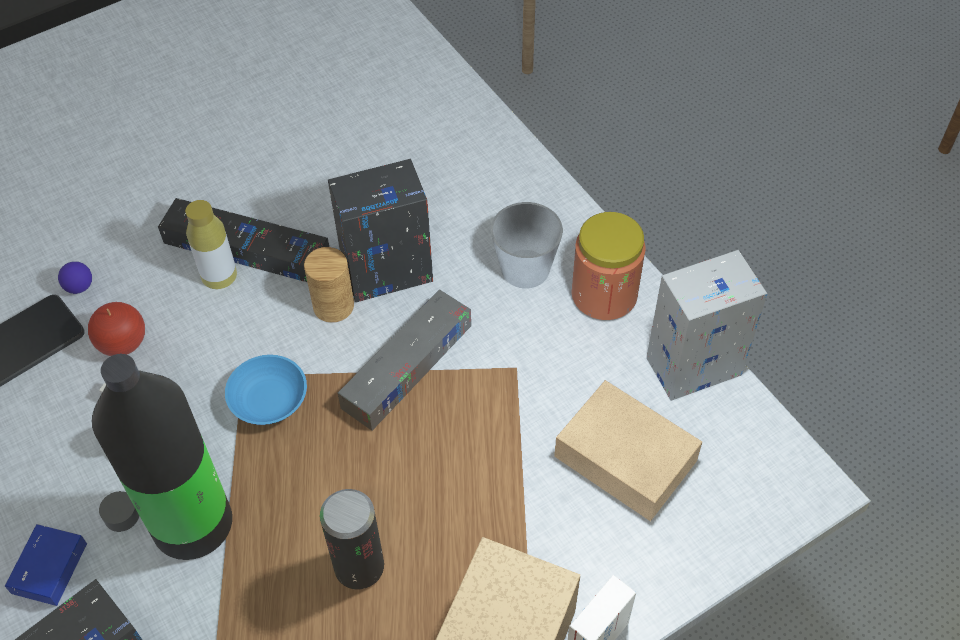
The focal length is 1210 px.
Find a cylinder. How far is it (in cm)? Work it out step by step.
Pixel: (329, 284)
Endpoints: (322, 247), (336, 321)
Span in pixels = √((336 − 322)² + (321 − 247)²) = 75 px
Real span ≈ 9.4 cm
Distance from the camera = focal length × real span / span in pixels = 1210 × 9.4 / 75 = 151.7 cm
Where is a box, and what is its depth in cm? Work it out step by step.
Pixel: (405, 359)
Endpoints: (351, 415), (458, 302)
Span in pixels = √((458 − 351)² + (415 − 302)²) = 156 px
Real span ≈ 18.6 cm
Distance from the camera = focal length × real span / span in pixels = 1210 × 18.6 / 156 = 144.3 cm
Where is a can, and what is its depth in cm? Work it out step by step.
Pixel: (352, 538)
Endpoints: (327, 545), (378, 533)
Span in pixels = √((378 − 327)² + (545 − 533)²) = 52 px
Real span ≈ 5.0 cm
Distance from the camera = focal length × real span / span in pixels = 1210 × 5.0 / 52 = 116.3 cm
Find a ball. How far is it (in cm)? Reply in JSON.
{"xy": [75, 277], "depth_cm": 145.9}
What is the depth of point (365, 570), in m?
1.225
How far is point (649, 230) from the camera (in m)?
2.672
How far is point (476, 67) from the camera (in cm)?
297.0
